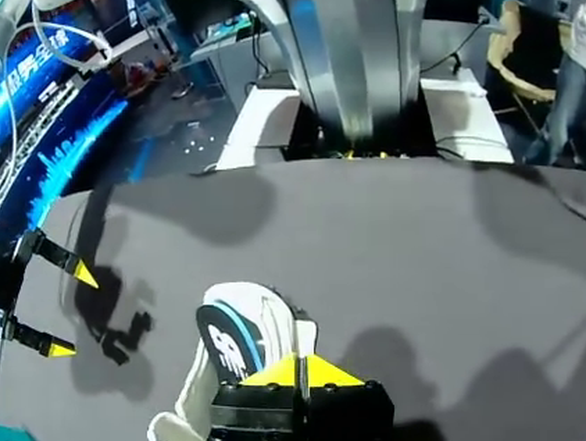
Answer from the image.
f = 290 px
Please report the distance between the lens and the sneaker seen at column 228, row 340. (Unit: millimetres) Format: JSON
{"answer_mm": 216}
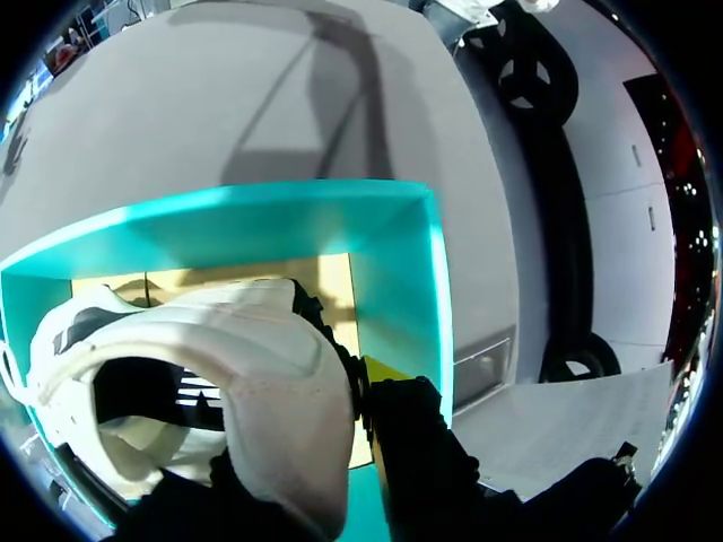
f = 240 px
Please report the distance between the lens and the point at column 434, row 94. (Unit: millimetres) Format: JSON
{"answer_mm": 297}
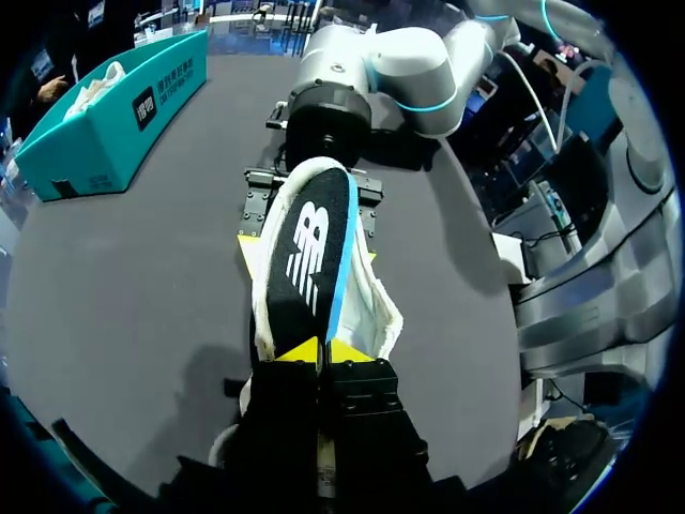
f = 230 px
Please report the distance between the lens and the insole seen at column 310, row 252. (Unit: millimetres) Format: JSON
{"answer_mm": 124}
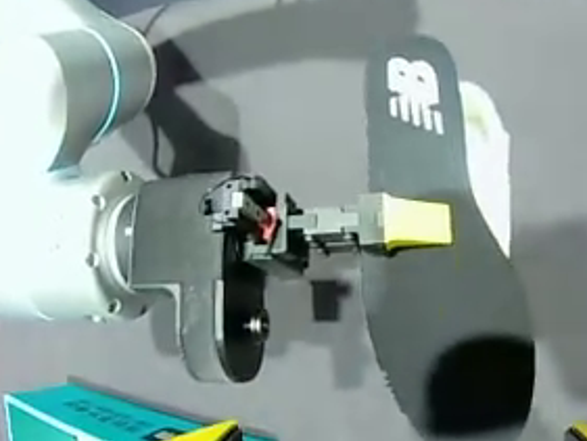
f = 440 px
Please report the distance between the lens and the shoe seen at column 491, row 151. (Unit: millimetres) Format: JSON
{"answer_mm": 379}
